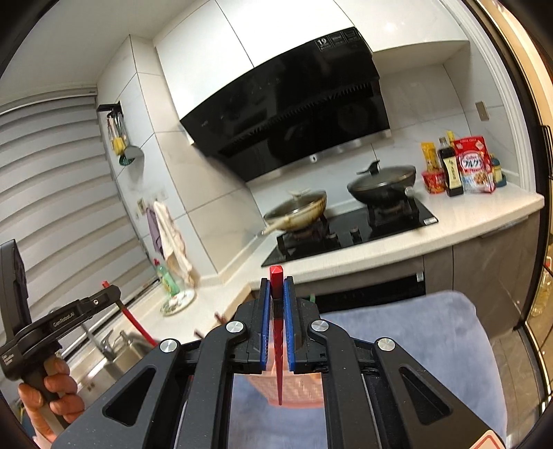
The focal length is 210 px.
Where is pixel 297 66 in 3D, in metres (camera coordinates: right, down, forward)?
(0.076, -0.631, 0.636)

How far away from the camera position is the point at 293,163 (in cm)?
111.9

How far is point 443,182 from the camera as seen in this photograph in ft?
2.555

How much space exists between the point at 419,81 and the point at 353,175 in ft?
2.326

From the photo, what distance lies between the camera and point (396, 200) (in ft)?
2.477

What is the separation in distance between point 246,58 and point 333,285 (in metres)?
0.972

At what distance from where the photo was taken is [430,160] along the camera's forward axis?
86.5 cm

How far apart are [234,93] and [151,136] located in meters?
0.408

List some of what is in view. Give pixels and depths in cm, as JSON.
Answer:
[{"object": "pink basket", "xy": [297, 390], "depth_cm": 29.3}]

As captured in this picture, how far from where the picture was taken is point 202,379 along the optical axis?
0.049 metres

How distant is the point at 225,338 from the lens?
0.068 metres

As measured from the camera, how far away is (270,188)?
1295 millimetres

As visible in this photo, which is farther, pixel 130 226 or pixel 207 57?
pixel 130 226

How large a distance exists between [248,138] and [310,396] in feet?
3.436

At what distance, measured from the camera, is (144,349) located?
26.49 inches

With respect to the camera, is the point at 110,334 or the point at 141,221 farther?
the point at 141,221

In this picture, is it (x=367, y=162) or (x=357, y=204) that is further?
(x=357, y=204)

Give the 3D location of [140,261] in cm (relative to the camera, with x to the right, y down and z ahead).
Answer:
(-76.5, 16.3, 100.7)
